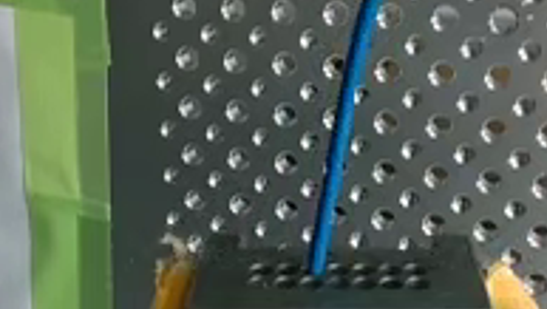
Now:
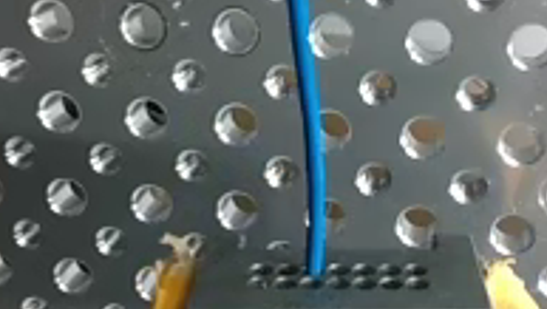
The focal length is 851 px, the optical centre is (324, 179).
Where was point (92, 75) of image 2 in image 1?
[466, 51]
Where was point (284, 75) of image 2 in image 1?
out of view
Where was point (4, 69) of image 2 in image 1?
[409, 48]
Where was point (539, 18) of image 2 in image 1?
out of view
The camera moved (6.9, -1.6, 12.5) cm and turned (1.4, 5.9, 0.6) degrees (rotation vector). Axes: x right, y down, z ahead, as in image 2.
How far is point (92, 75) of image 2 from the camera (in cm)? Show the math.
In image 1: (466, 51)
Lens distortion: small
Corrected for the turn = (466, 51) rotated by (-1.4, -5.9, -0.6) degrees = (376, 73)
Disparity in x = 376 - 92 = 284 px
Pixels from centre = 376 - 324 = 52 px
Depth = (focal length * move right - pixels from centre * move ahead) / disparity = (851 * 6.9 - 52 * 12.5) / 284 = (5871.9 - 650) / 284 = 5221.9 / 284 = 18.4 cm
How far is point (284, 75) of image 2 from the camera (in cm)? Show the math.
In image 1: out of view, so can't triangulate
Estimated depth: about 17.9 cm
